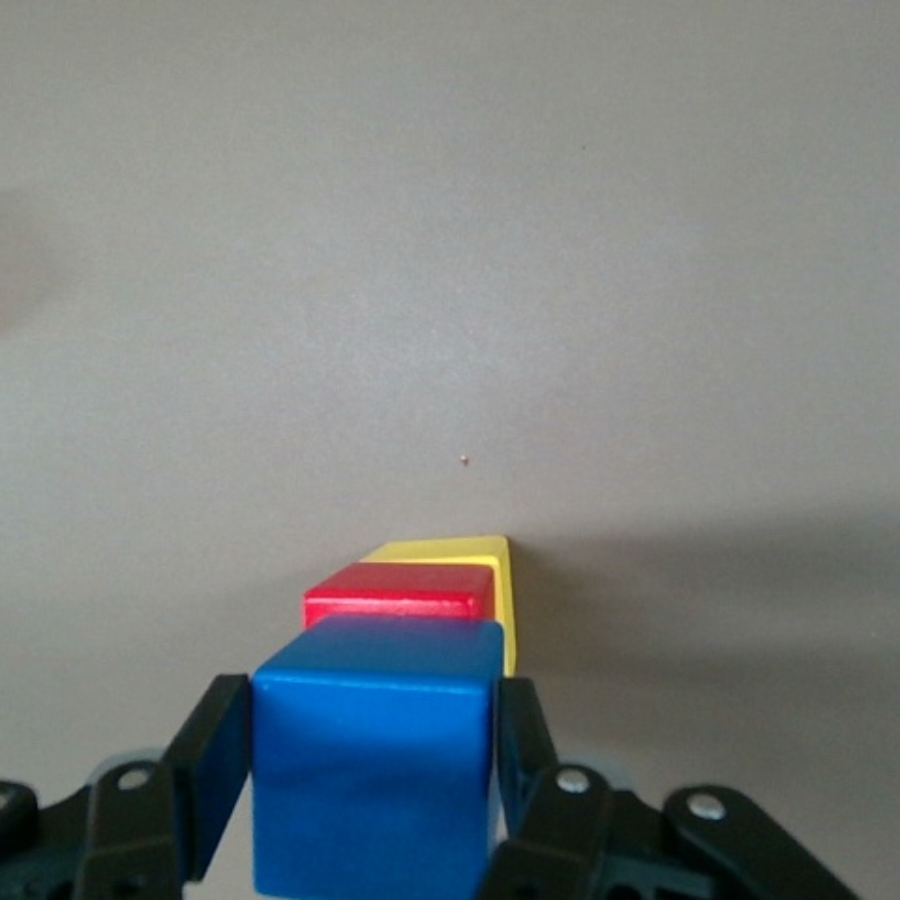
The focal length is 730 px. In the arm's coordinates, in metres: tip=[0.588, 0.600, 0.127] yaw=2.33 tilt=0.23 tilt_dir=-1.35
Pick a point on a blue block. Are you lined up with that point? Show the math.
Blue block: at (374, 707)
Spot straight below the gripper: (378, 717)
Offset right in the image ≈ 0.004 m
Offset up in the image ≈ 0.009 m
Image right, in the arm's axes = (cos(yaw), sin(yaw)) = (cos(2.33), sin(2.33)) = (-0.688, 0.725)
Image up, in the arm's axes = (-sin(yaw), cos(yaw)) = (-0.725, -0.688)
Move = offset right · image right + offset up · image up = 0.004 · (-0.688, 0.725) + 0.009 · (-0.725, -0.688) = (-0.009, -0.003) m
New position = tip + move = (0.588, 0.600) + (-0.009, -0.003) = (0.579, 0.597) m
Length of the move = √((-0.009)² + (-0.003)²) = 0.009 m
Lined up (within 0.02 m)? 0.009 < 0.02, so yes
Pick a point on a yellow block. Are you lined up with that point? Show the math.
Yellow block: at (482, 552)
Spot straight below the gripper: (378, 717)
Offset right in the image ≈ 0.012 m
Offset up in the image ≈ 0.024 m
Image right, in the arm's axes = (cos(yaw), sin(yaw)) = (cos(2.33), sin(2.33)) = (-0.688, 0.725)
Image up, in the arm's axes = (-sin(yaw), cos(yaw)) = (-0.725, -0.688)
Move = offset right · image right + offset up · image up = 0.012 · (-0.688, 0.725) + 0.024 · (-0.725, -0.688) = (-0.026, -0.008) m
New position = tip + move = (0.588, 0.600) + (-0.026, -0.008) = (0.562, 0.592) m
Length of the move = √((-0.026)² + (-0.008)²) = 0.027 m
Lined up (within 0.02 m)? 0.027 ≥ 0.02, so no
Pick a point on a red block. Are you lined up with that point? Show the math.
Red block: at (366, 589)
Spot straight below the gripper: (378, 717)
Offset right in the image ≈ -0.012 m
Offset up in the image ≈ 0.022 m
Image right, in the arm's axes = (cos(yaw), sin(yaw)) = (cos(2.33), sin(2.33)) = (-0.688, 0.725)
Image up, in the arm's axes = (-sin(yaw), cos(yaw)) = (-0.725, -0.688)
Move = offset right · image right + offset up · image up = -0.012 · (-0.688, 0.725) + 0.022 · (-0.725, -0.688) = (-0.008, -0.024) m
New position = tip + move = (0.588, 0.600) + (-0.008, -0.024) = (0.580, 0.576) m
Length of the move = √((-0.008)² + (-0.024)²) = 0.025 m
Lined up (within 0.02 m)? 0.025 ≥ 0.02, so no
